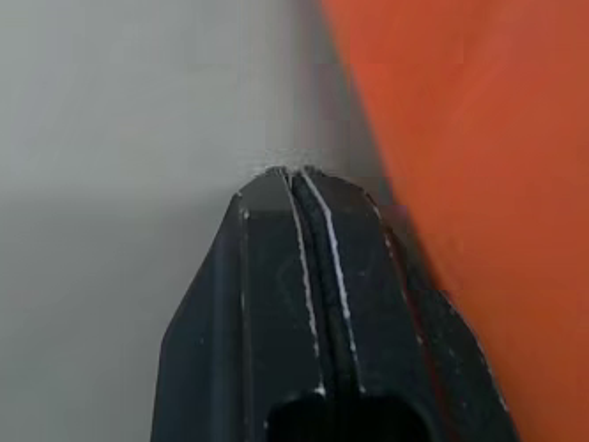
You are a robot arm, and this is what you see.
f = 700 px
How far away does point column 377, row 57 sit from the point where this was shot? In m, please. 0.109 m.
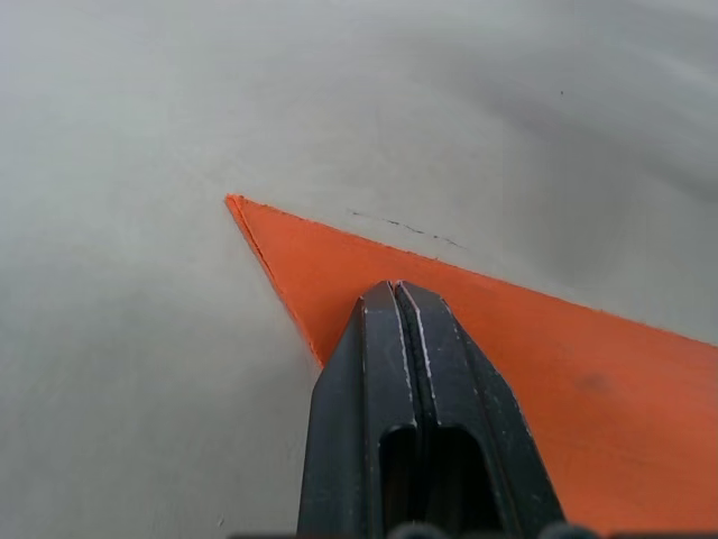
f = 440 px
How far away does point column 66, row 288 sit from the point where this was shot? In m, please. 0.098 m.
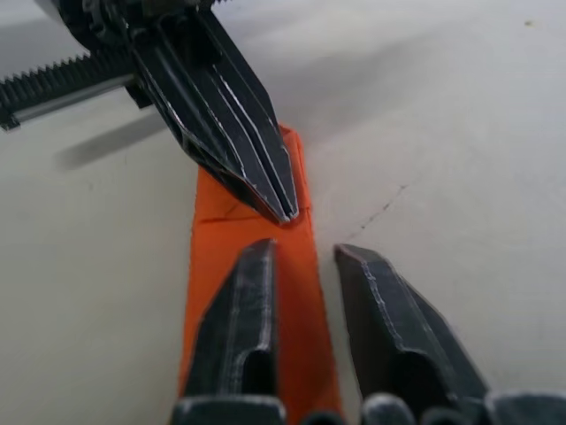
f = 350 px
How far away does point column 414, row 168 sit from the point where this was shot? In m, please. 0.131 m.
